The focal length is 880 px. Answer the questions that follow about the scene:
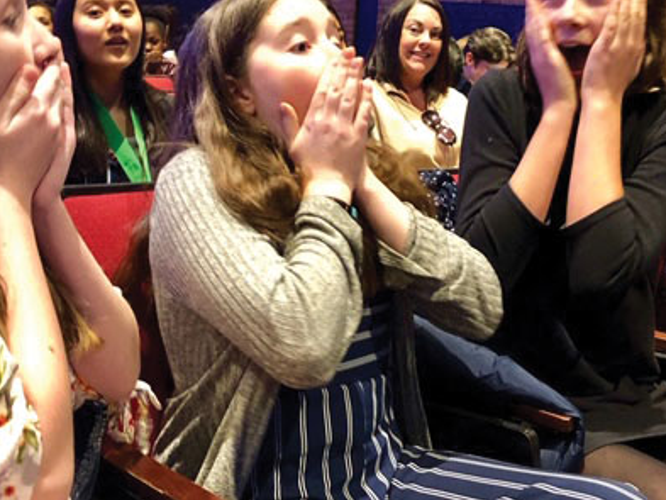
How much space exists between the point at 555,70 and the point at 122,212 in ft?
2.97

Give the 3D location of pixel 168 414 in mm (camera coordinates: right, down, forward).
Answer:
(-279, 279, 1497)

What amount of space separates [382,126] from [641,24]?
202 centimetres

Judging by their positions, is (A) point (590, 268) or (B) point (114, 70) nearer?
(A) point (590, 268)

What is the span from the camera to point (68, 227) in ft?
3.72

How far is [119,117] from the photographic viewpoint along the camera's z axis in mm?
3222

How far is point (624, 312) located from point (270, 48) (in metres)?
0.87

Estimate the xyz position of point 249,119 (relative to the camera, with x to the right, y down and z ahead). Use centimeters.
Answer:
(-15, -23, 153)

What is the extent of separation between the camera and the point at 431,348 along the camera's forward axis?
68.1 inches

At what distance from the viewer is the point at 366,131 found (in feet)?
4.80

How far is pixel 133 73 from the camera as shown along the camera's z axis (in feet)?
10.7

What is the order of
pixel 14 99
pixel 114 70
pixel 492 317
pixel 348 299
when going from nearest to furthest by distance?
pixel 14 99, pixel 348 299, pixel 492 317, pixel 114 70

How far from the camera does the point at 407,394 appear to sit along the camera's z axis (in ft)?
5.33

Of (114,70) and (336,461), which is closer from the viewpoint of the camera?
(336,461)

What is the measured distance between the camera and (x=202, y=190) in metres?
1.40

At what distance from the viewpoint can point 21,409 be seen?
911 millimetres

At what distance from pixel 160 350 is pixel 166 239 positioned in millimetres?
310

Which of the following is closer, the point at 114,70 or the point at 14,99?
the point at 14,99

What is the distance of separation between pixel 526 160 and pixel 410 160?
260mm

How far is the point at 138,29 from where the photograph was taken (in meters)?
3.24

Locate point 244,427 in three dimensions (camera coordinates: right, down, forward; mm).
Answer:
(-136, 274, 1360)

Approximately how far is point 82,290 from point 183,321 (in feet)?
0.99

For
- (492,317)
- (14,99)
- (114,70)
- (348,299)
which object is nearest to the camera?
(14,99)
